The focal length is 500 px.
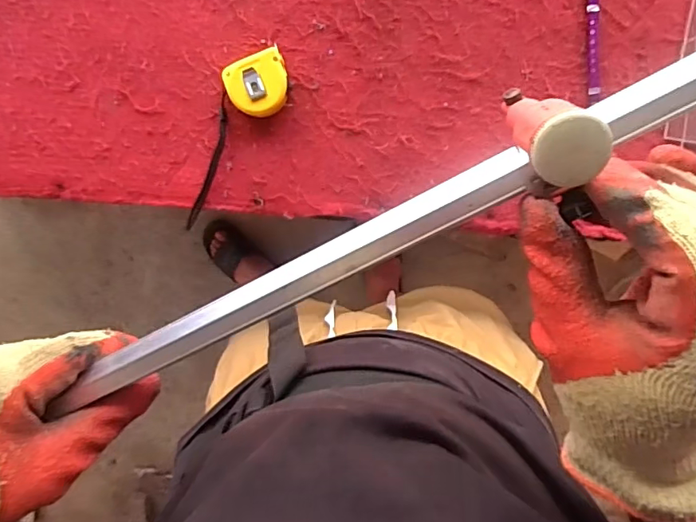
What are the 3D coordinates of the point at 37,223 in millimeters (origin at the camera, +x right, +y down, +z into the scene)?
(-878, -114, 1403)

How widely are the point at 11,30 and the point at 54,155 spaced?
15.4cm

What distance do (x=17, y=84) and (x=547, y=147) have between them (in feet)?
2.06

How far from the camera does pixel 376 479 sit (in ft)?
0.96

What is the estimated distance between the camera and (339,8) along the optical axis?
1.765 feet

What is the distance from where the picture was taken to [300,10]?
1.777ft

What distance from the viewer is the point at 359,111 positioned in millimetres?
558

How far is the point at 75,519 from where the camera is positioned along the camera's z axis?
1580mm

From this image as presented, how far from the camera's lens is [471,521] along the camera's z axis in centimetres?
27.3

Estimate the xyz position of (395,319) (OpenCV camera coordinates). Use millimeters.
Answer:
(59, 68, 627)

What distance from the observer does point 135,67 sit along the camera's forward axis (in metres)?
0.56

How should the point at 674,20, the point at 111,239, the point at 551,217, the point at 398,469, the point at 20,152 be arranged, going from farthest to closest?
the point at 111,239, the point at 20,152, the point at 674,20, the point at 398,469, the point at 551,217

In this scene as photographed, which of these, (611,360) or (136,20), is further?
(136,20)

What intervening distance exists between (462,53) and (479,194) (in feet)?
1.23

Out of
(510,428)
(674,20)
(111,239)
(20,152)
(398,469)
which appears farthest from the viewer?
(111,239)

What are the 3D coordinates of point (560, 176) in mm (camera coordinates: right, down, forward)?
(80, -33, 187)

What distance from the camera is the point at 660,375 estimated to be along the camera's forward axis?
213 mm

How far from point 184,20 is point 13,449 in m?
0.46

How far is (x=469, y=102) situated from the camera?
549mm

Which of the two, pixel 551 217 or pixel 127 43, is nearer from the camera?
pixel 551 217

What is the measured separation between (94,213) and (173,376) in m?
0.53

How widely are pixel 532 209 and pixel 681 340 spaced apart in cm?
7.5
